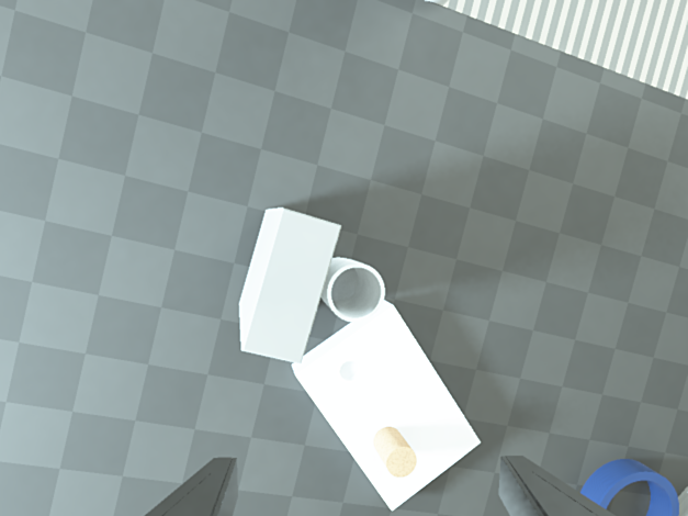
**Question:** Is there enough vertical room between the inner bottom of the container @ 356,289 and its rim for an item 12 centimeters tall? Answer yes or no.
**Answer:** No

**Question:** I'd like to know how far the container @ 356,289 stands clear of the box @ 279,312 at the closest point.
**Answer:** 2 centimeters

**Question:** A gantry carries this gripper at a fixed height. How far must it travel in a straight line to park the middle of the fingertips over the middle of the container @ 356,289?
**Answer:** 5 centimeters

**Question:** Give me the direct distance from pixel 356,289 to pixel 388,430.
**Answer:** 11 centimeters

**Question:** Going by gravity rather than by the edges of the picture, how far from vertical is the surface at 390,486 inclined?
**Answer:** 90°

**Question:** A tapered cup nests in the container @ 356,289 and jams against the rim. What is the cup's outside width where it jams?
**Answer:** 4 centimeters

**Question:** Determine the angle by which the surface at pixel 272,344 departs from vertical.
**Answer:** 90°

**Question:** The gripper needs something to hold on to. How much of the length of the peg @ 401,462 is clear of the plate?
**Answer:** 4 centimeters

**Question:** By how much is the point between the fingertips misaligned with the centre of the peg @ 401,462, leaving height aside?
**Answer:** 15 centimeters

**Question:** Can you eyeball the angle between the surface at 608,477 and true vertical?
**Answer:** 0°

